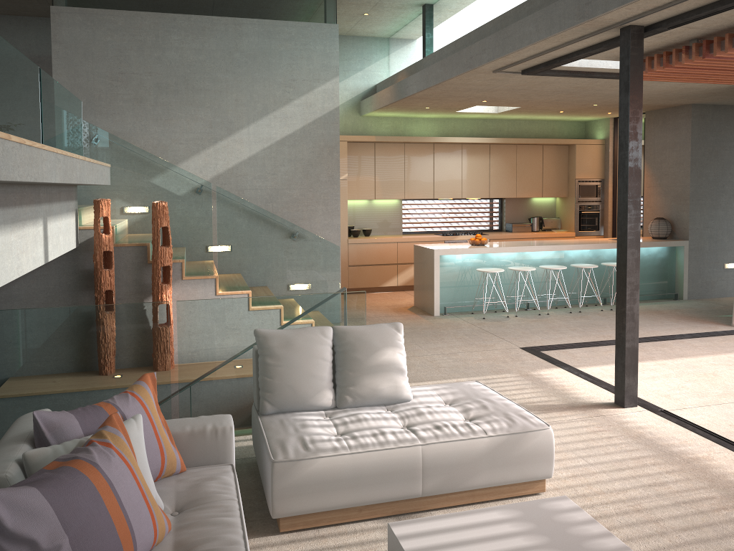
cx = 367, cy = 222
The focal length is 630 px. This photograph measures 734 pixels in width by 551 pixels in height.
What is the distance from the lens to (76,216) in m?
5.87

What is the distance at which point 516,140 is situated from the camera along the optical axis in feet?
36.0

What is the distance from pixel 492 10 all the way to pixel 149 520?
6.44 m

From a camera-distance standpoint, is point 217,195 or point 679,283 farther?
point 679,283

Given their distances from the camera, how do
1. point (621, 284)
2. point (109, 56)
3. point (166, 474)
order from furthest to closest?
point (109, 56)
point (621, 284)
point (166, 474)

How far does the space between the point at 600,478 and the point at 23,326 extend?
369 cm

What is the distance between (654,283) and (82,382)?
8313 millimetres

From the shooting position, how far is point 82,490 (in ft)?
6.66

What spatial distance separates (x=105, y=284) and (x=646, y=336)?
585cm

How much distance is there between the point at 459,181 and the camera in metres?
11.0

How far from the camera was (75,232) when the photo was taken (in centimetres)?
582

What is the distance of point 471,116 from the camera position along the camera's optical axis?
11.0 meters

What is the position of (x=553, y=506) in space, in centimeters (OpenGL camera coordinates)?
(87, -132, -295)

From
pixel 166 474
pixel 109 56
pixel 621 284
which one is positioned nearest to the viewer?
pixel 166 474

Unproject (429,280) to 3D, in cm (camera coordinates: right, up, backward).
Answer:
(86, -80, -865)

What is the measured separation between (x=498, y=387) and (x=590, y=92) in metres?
4.50

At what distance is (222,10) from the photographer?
760cm

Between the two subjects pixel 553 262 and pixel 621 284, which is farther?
pixel 553 262

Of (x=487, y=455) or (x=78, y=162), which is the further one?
(x=78, y=162)

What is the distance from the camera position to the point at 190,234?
6335 mm

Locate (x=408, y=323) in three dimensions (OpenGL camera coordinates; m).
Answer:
(0.53, -1.29, -8.06)

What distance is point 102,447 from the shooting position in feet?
7.41

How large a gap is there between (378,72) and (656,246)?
17.2ft
